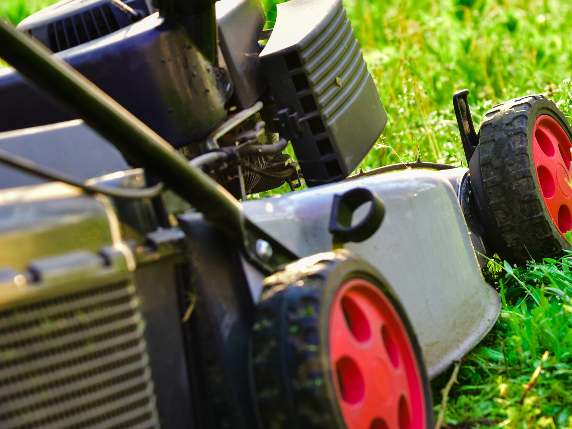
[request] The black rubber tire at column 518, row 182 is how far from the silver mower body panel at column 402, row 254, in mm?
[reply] approx. 210 millimeters
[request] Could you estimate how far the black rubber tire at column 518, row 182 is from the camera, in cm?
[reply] approx. 129.2 centimeters
